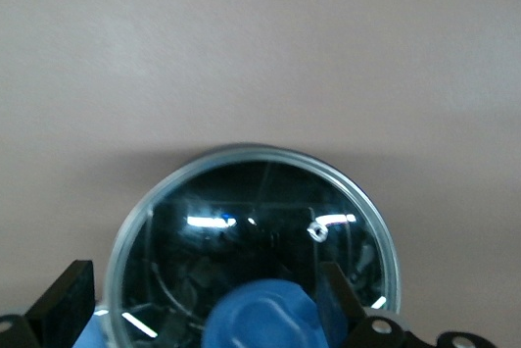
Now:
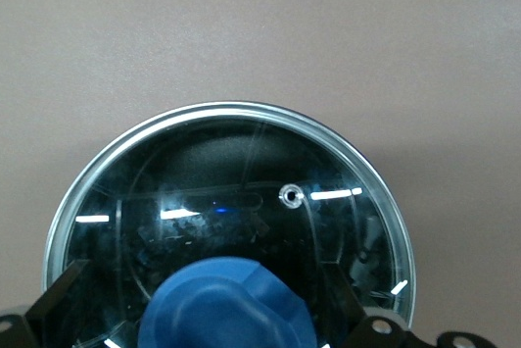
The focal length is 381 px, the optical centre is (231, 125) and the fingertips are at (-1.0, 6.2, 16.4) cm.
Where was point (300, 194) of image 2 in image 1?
[323, 230]
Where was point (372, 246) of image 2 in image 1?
[363, 270]
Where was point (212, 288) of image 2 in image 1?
[258, 300]
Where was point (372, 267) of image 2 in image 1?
[360, 286]
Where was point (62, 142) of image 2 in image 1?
[106, 148]
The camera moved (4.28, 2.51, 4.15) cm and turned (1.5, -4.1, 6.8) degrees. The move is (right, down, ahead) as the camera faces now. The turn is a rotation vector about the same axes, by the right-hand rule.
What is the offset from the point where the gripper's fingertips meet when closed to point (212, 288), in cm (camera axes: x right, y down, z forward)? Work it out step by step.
In image 1: (258, 300)
Lens distortion: small
Without the rotation = (258, 300) rotated by (-1.5, 4.1, -6.8) degrees = (308, 308)
Parallax in x = 308 - 212 = 96 px
Pixels from centre = 308 - 231 = 77 px
Depth = (focal length * move right - pixels from centre * move ahead) / parallax = (381 * 4.28 - 77 * 4.15) / 96 = (1630.68 - 319.55) / 96 = 1311.13 / 96 = 13.7 cm
Right of the camera = (x - centre x) * depth / focal length = (212 - 231) * 13.7 / 381 = -0.7 cm
Down from the camera = (y - centre y) * depth / focal length = (288 - 125) * 13.7 / 381 = 5.9 cm
From the fingertips = (right, down, depth) - fingertips = (-0.7, 5.9, 13.7) - (-1.0, 6.2, 16.4) = (0.3, -0.3, -2.7) cm
Between the fingers? maybe
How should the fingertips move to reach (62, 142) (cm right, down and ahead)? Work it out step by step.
In image 1: (106, 148)
Lens distortion: small
Without the rotation = (106, 148) rotated by (-1.5, 4.1, -6.8) degrees = (139, 170)
Parallax in x = 139 - 62 = 77 px
Pixels from centre = 139 - 231 = -92 px
Depth = (focal length * move right - pixels from centre * move ahead) / parallax = (381 * 4.28 - (-92) * 4.15) / 77 = (1630.68 - (-381.8)) / 77 = 2012.48 / 77 = 26.1 cm
Right of the camera = (x - centre x) * depth / focal length = (62 - 231) * 26.1 / 381 = -11.6 cm
Down from the camera = (y - centre y) * depth / focal length = (142 - 125) * 26.1 / 381 = 1.2 cm
From the fingertips = (right, down, depth) - fingertips = (-11.6, 1.2, 26.1) - (-1.0, 6.2, 16.4) = (-10.6, -5.0, 9.7) cm
Between the fingers? no
